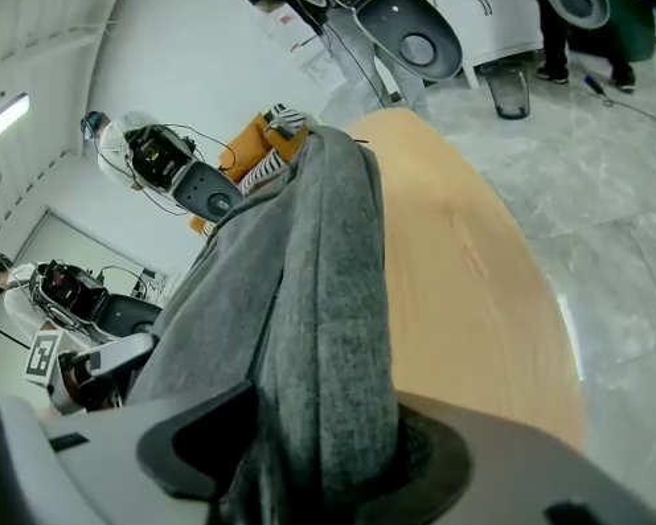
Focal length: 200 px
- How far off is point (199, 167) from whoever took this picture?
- 0.95 m
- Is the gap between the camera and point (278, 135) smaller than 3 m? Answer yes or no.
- Yes
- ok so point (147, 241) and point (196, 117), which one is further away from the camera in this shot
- Point (147, 241)
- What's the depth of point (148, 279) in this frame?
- 1.96 m
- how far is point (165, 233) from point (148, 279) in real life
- 0.66 m
